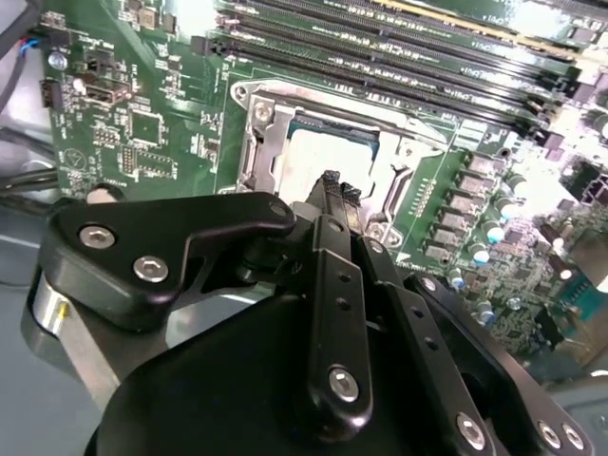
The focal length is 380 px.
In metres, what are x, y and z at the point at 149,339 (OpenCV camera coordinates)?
(-0.029, 0.022, 0.071)

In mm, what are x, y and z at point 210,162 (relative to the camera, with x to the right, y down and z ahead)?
(-47, -33, 195)

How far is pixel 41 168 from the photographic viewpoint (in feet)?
0.744

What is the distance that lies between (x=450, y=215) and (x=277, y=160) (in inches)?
3.54

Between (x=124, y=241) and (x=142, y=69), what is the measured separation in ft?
0.430

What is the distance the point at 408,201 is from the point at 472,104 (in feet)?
0.179

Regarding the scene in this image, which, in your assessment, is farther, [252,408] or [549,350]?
[549,350]

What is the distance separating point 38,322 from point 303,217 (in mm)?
79

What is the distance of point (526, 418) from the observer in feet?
0.257

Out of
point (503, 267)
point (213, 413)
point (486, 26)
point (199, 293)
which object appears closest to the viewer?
point (213, 413)

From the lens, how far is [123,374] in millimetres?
63

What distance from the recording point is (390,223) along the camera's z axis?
7.73 inches

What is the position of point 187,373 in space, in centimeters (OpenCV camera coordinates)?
(-1.8, 2.4, 6.1)

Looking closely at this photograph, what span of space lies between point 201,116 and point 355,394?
0.156 metres

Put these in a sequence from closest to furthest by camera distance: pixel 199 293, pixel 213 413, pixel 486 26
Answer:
pixel 213 413 → pixel 199 293 → pixel 486 26

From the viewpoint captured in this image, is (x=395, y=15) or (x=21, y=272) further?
(x=21, y=272)

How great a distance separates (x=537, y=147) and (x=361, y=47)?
9.3 cm

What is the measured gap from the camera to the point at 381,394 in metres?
0.073

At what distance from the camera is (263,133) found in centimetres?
18.1

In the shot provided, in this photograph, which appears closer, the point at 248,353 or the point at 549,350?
the point at 248,353

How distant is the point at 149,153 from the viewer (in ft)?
0.643

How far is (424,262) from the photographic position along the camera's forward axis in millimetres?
212

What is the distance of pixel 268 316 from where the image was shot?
0.261ft
